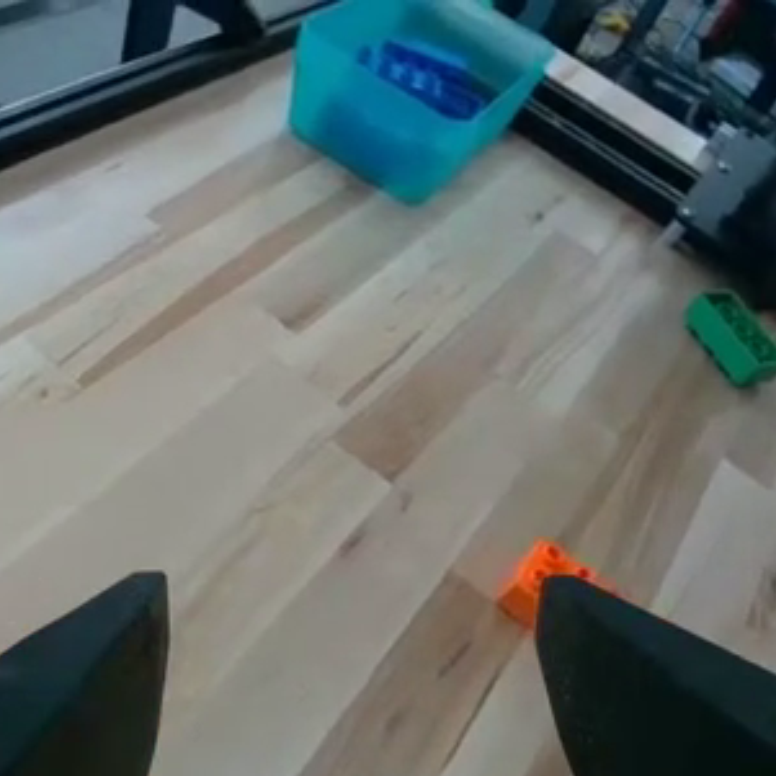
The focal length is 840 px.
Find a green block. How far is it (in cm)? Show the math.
Pixel: (725, 323)
Endpoints: (700, 294), (767, 379)
Apparent span = sqrt((767 - 700)**2 + (379 - 294)**2) = 108 px
True span ~ 6.9 cm
Depth = focal length * true span / apparent span = 840 * 6.9 / 108 = 53.7 cm
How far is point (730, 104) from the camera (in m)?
2.341
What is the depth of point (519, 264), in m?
0.545
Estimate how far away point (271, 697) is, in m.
0.321
